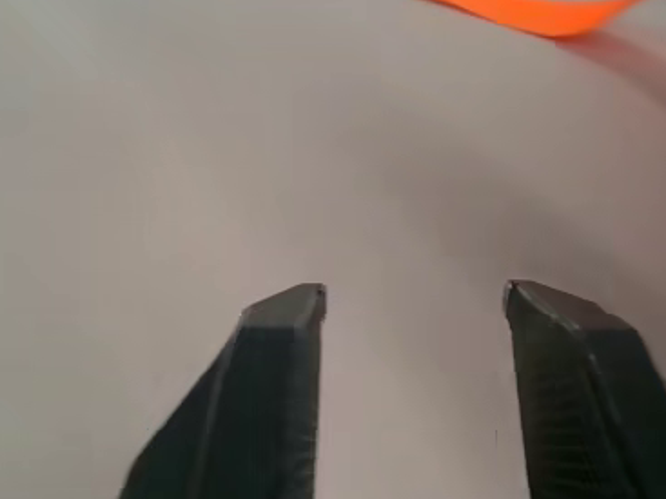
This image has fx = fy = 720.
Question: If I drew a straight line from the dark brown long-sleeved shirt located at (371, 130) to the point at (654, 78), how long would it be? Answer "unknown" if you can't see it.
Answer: unknown

Question: dist the point at (563, 409) to the point at (528, 336)?
Answer: Roughly 15 mm in a straight line.

